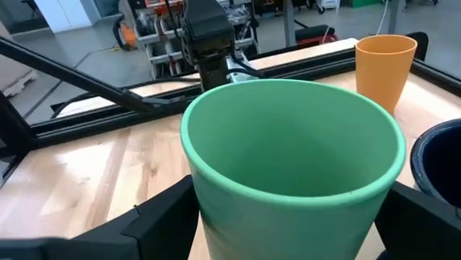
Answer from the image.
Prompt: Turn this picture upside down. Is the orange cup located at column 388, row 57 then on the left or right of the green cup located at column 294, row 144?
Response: Left.

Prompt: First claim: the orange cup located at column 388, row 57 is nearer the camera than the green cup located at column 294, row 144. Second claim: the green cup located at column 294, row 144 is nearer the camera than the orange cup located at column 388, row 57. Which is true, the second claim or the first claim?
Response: The second claim.

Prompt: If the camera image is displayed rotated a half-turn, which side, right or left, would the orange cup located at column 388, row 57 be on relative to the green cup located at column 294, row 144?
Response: Left.

